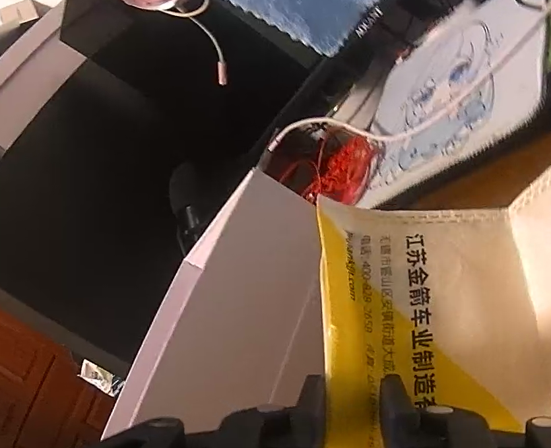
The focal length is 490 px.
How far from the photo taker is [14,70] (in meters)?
0.65

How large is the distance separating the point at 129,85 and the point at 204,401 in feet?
1.68

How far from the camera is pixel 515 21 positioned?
0.943 feet

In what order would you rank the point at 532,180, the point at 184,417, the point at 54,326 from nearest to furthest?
the point at 532,180 → the point at 184,417 → the point at 54,326

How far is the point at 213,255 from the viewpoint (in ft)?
1.16

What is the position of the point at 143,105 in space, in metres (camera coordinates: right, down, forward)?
(-0.195, -0.172, 0.684)

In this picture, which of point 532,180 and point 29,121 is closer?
point 532,180

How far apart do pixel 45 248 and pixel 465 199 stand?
50.8cm

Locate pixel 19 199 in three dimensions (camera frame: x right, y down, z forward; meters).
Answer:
(-0.342, -0.039, 0.588)

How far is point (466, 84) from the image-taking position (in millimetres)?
312

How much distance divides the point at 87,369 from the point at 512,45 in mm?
1410

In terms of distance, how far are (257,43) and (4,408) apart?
2363mm

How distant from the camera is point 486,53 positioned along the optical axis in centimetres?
30.6

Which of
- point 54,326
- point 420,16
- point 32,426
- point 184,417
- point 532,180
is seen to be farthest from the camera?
point 32,426

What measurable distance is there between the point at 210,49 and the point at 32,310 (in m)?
0.38

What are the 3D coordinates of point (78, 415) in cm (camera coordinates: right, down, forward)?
(-104.6, 94.3, 224.9)

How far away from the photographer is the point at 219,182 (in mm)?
629

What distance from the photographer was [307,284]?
1.217 feet

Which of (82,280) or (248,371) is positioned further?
(82,280)

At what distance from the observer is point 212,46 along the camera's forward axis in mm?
543

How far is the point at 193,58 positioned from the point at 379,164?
30.7cm

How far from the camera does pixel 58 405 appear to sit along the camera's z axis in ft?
7.30

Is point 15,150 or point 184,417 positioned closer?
point 184,417
